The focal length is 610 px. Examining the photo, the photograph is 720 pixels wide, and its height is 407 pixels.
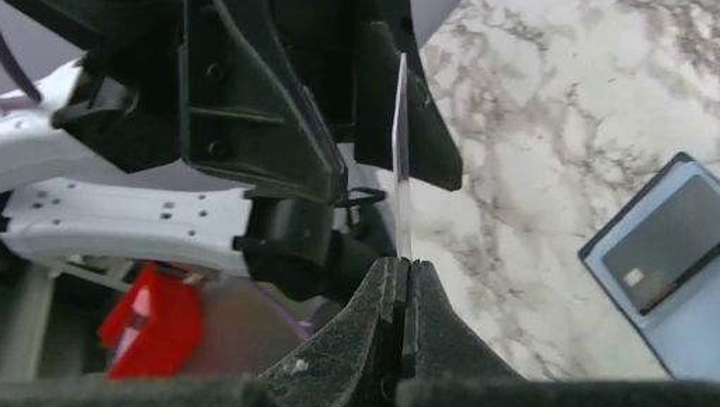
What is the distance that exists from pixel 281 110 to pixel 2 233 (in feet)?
1.279

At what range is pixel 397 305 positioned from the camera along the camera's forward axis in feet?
0.361

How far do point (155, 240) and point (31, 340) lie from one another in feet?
6.667

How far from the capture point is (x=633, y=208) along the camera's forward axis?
404mm

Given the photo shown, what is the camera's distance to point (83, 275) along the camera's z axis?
2.499 metres

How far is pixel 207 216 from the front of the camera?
0.519m

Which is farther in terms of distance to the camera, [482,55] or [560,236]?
[482,55]

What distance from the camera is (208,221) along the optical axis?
51.7 cm

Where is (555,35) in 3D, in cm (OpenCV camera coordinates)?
(18.2, -15.6, 54.7)

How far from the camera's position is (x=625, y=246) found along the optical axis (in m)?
0.392

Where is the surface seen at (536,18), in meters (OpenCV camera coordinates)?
(0.174, -0.182, 0.580)

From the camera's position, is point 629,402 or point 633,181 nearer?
point 629,402

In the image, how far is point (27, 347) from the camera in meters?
2.220

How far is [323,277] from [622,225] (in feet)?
0.819

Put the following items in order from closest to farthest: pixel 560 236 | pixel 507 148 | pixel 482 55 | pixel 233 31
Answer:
pixel 233 31 → pixel 560 236 → pixel 507 148 → pixel 482 55

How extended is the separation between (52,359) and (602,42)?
228.9 cm

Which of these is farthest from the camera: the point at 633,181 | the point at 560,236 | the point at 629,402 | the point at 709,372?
the point at 560,236

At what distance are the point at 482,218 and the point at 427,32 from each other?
33.1 cm

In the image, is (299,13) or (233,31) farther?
(299,13)

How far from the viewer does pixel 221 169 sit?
9.60 inches

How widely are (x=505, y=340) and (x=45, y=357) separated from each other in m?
2.211

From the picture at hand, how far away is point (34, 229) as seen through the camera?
0.509 meters

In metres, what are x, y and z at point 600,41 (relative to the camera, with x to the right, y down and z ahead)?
(0.206, -0.139, 0.500)
